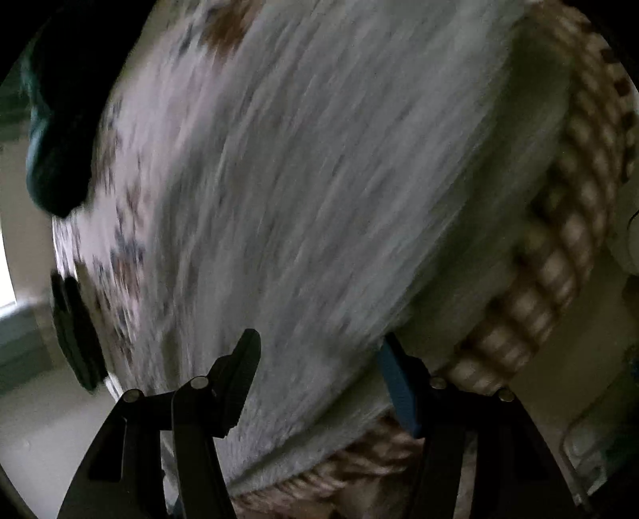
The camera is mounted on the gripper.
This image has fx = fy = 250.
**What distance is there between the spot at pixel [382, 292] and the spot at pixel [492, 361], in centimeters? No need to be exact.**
The distance is about 7 cm.

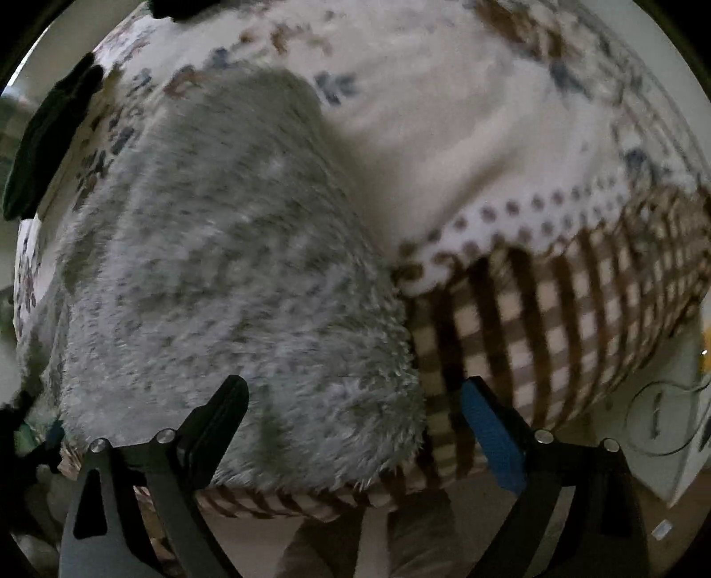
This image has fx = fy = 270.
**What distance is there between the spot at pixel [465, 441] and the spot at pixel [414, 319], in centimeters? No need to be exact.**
The distance is about 10 cm.

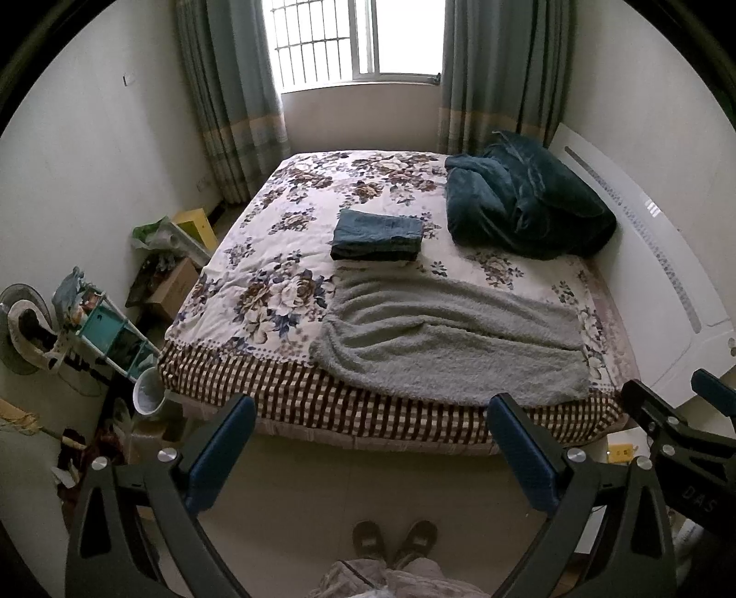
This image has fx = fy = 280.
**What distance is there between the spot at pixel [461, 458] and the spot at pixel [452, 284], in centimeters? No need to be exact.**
The distance is about 73 cm.

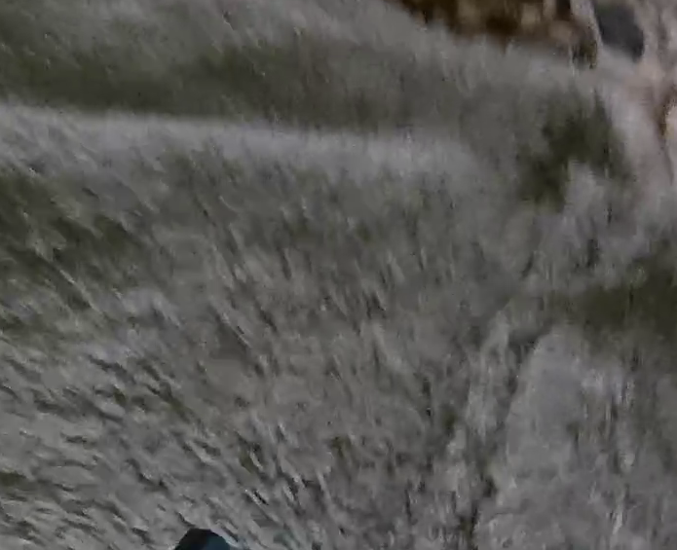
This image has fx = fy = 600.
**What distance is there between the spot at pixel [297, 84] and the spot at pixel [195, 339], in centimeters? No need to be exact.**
The distance is about 9 cm.

